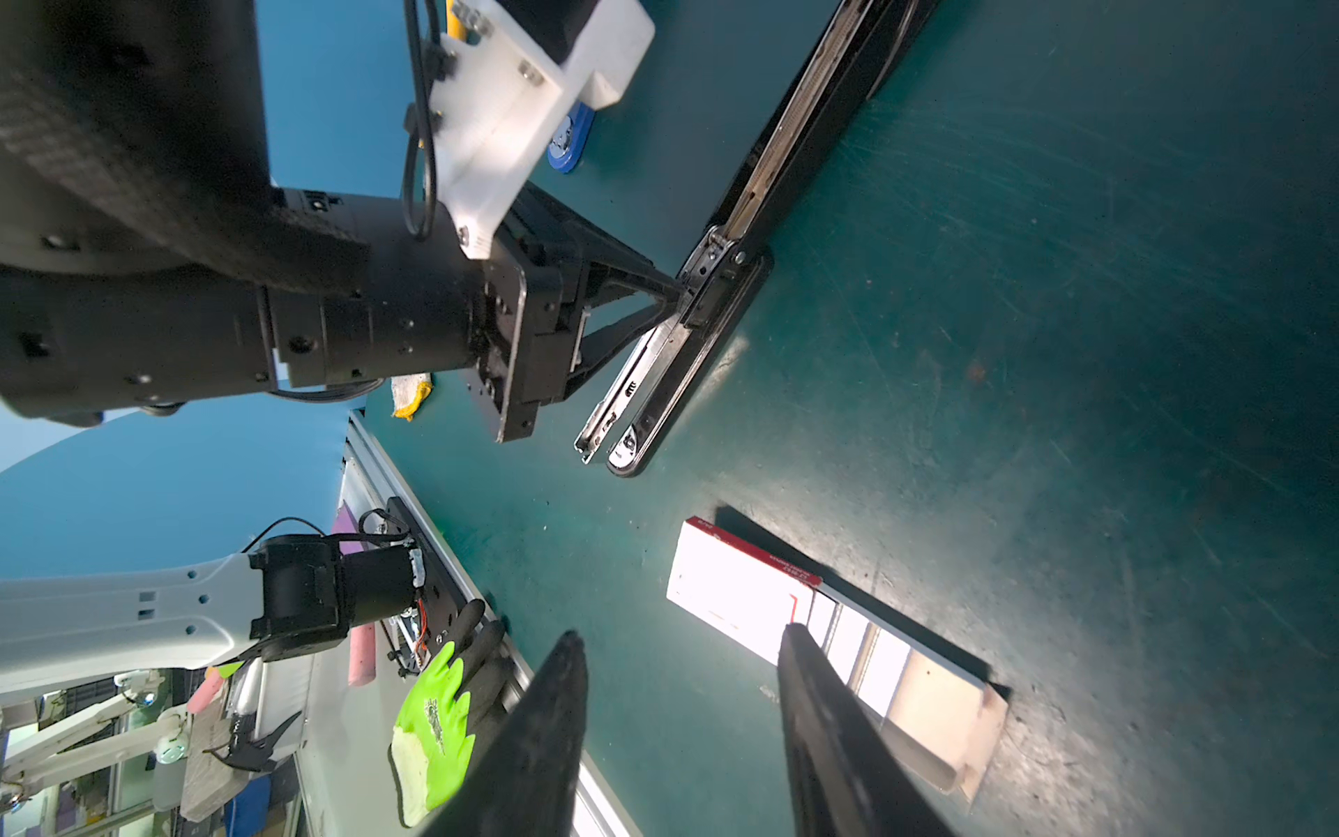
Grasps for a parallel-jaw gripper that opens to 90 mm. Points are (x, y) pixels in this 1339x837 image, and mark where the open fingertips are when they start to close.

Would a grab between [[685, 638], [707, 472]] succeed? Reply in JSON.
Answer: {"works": false, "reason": "off_balance"}

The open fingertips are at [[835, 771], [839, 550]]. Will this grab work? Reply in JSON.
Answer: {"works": false, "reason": "slips"}

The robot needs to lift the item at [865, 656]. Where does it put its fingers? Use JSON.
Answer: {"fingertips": [[744, 658], [787, 532]]}

